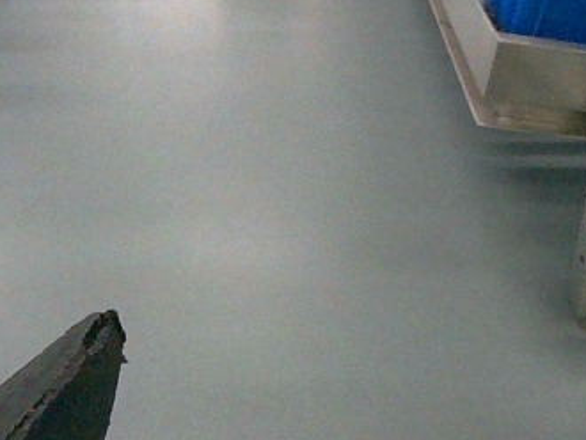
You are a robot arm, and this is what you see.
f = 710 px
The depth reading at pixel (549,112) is 798 millimetres.
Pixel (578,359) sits 868 millimetres from the camera.
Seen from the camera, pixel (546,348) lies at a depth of 885 millimetres.
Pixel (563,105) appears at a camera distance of 776 millimetres.
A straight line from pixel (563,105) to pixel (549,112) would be 25 millimetres long.
